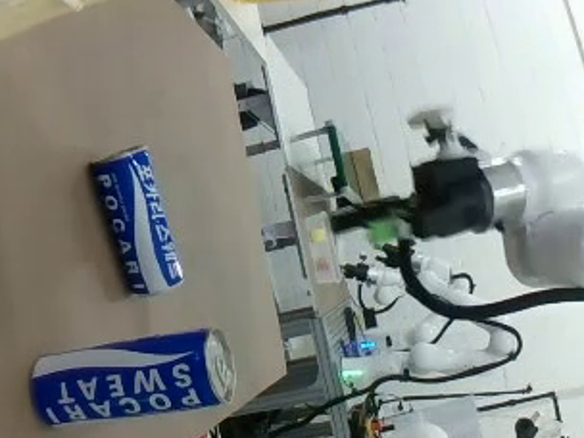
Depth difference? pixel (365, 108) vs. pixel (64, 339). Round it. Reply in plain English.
Close to 4.0 m.
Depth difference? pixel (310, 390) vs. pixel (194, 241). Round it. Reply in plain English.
Close to 1.9 m.
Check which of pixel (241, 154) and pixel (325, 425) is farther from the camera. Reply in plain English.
The more distant is pixel (325, 425).
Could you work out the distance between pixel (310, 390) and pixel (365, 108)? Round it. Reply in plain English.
Roughly 2.2 m in a straight line.
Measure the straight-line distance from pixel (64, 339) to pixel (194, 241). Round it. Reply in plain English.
Close to 0.4 m.
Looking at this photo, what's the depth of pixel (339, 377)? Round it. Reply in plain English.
It's 2.7 m away.
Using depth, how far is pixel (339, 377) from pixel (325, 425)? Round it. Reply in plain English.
Around 0.4 m.
